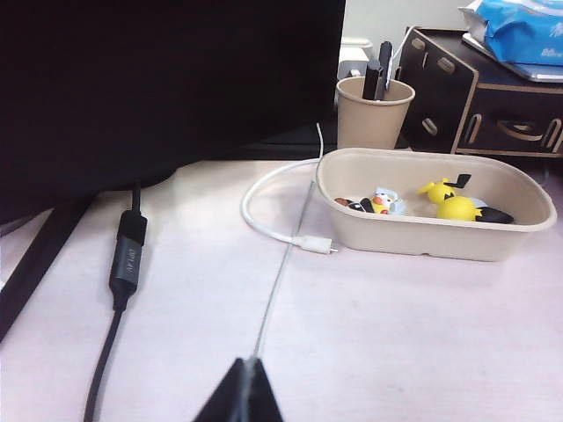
Input: fingertips—the orange beak distance?
a: 267 millimetres b: 93 millimetres c: 158 millimetres
Output: a
Input: How far is the yellow-and-black doll laterally from where the fingertips are?
a: left: 152 millimetres b: right: 152 millimetres
Output: b
Input: Given the gripper's current pointing direction, how far ahead of the fingertips is the yellow-and-black doll?
a: 156 millimetres b: 241 millimetres
Output: b
